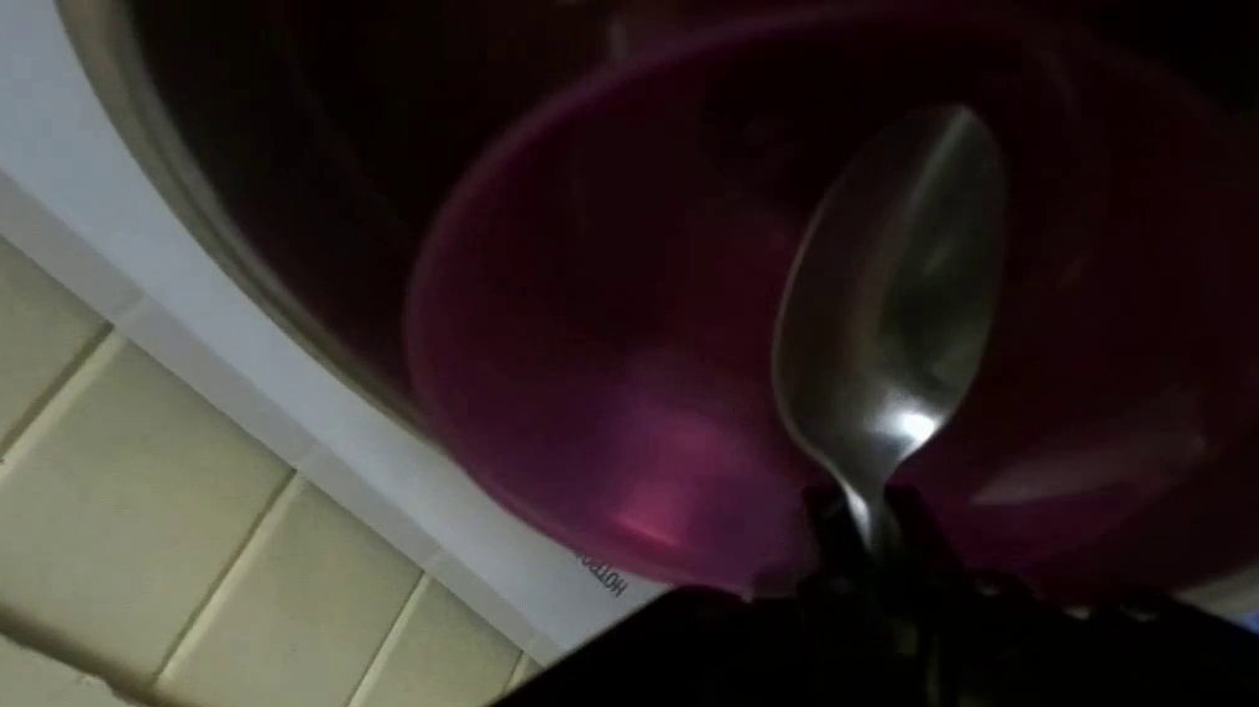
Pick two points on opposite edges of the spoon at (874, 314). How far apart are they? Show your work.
Real size ≈ 3.5 cm
Opposite edges: (787, 285), (983, 352)
Size in the image = √((983 - 787)² + (352 - 285)²) = 207 px
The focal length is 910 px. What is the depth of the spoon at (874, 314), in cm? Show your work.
Distance = focal length × real size / size in the image = 910 × 3.5 / 207 = 15.4 cm
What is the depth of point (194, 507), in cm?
31.3
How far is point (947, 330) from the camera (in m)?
0.151
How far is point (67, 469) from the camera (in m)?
0.281
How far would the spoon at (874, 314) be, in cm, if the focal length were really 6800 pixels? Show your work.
Distance = focal length × real size / size in the image = 6800 × 3.5 / 207 = 115.0 cm
